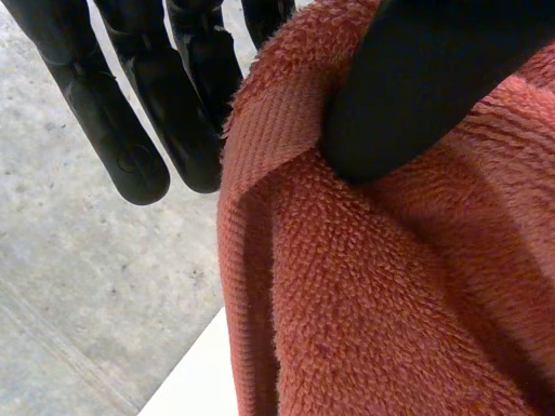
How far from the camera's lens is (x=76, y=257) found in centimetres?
61.2

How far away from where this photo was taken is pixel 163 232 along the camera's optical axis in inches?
27.42

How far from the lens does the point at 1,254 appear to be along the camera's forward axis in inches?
21.96

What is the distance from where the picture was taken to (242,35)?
2.844ft

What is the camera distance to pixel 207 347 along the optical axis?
637 mm

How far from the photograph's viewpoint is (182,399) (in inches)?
21.97

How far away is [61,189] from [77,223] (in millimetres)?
56

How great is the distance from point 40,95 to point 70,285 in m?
0.294

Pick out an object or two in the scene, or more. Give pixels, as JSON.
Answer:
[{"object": "orange towel", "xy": [395, 300]}]

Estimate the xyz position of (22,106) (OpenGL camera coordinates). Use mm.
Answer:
(-381, 152, -608)

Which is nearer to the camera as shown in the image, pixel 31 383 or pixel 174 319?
pixel 31 383

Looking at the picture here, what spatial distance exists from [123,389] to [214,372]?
0.533ft

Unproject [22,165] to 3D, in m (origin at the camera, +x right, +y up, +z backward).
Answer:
(-0.370, 0.061, -0.593)

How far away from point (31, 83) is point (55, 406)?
0.469 metres

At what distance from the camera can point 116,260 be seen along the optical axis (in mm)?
643

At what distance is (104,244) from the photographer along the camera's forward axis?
63.8 centimetres
